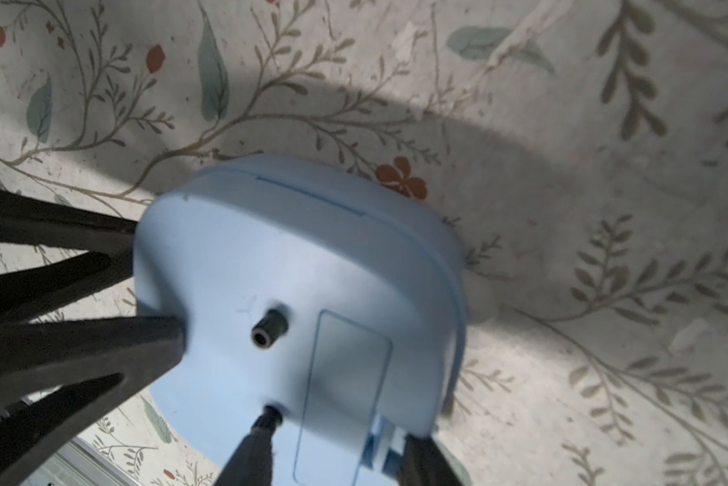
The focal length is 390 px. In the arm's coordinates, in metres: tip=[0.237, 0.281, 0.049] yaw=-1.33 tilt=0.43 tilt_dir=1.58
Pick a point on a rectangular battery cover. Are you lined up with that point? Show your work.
Rectangular battery cover: at (342, 403)
Where the gripper would land: (346, 447)
Gap right in the picture ~ -0.001 m
Gap up in the picture ~ 0.013 m
Picture right, in the arm's axes = (cos(yaw), sin(yaw)) = (cos(-1.33), sin(-1.33)) = (0.238, -0.971)
Picture up, in the arm's axes = (-sin(yaw), cos(yaw)) = (0.971, 0.238)
Move = gap right * picture right + gap up * picture up = -0.001 * (0.238, -0.971) + 0.013 * (0.971, 0.238) = (0.012, 0.004) m
Goal = tip + move = (0.237, 0.281) + (0.012, 0.004) = (0.249, 0.285) m
Length of the move = sqrt(0.012**2 + 0.004**2) = 0.013 m
Lined up (within 0.02 m)? 0.013 < 0.02, so yes
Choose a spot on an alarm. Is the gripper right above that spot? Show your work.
Alarm: at (299, 262)
Where the gripper would land: (346, 447)
Gap right in the picture ~ -0.012 m
Gap up in the picture ~ 0.045 m
Picture right, in the arm's axes = (cos(yaw), sin(yaw)) = (cos(-1.33), sin(-1.33)) = (0.238, -0.971)
Picture up, in the arm's axes = (-sin(yaw), cos(yaw)) = (0.971, 0.238)
Move = gap right * picture right + gap up * picture up = -0.012 * (0.238, -0.971) + 0.045 * (0.971, 0.238) = (0.041, 0.022) m
Goal = tip + move = (0.237, 0.281) + (0.041, 0.022) = (0.278, 0.303) m
Length of the move = sqrt(0.041**2 + 0.022**2) = 0.047 m
Lined up (within 0.02 m)? 0.047 >= 0.02, so no
